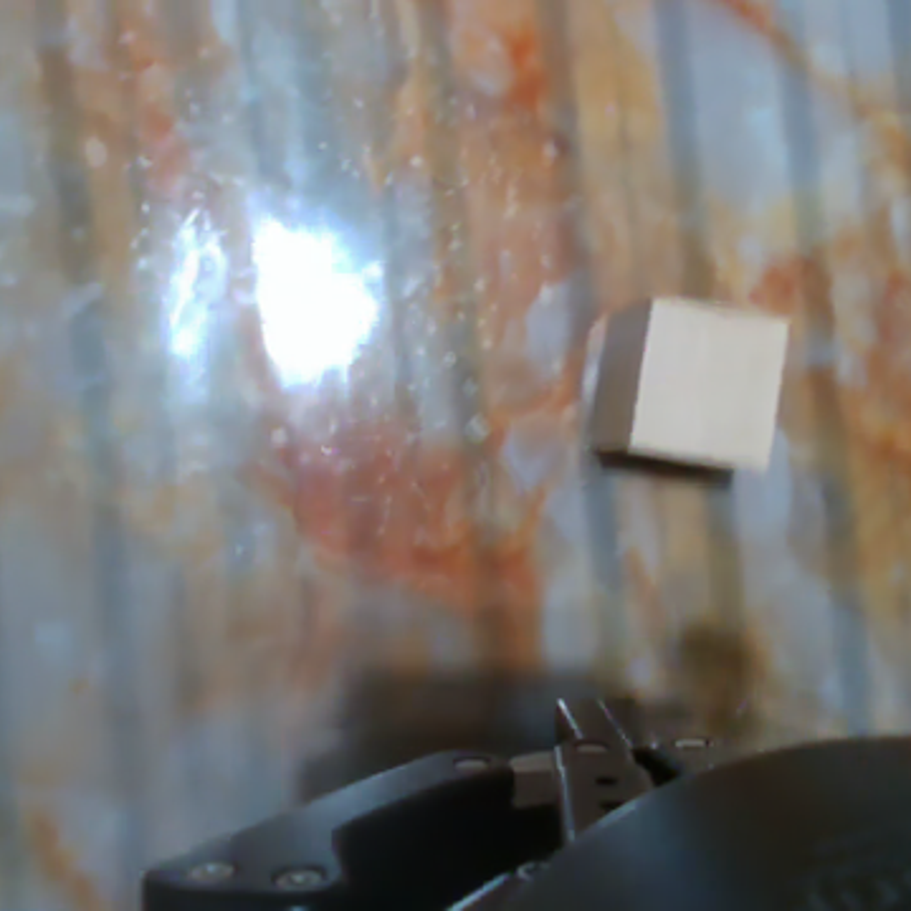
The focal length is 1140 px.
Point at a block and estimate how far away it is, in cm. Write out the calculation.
Pixel: (692, 353)
Opposite edges: (599, 370), (777, 394)
Size in pixels = √((777 − 599)² + (394 − 370)²) = 180 px
Physical size ≈ 6.4 cm
Distance from the camera = focal length × physical size ÷ size in pixels = 1140 × 6.4 ÷ 180 = 40.5 cm
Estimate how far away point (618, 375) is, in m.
0.405
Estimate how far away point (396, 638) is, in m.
0.423
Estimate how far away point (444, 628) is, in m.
0.425
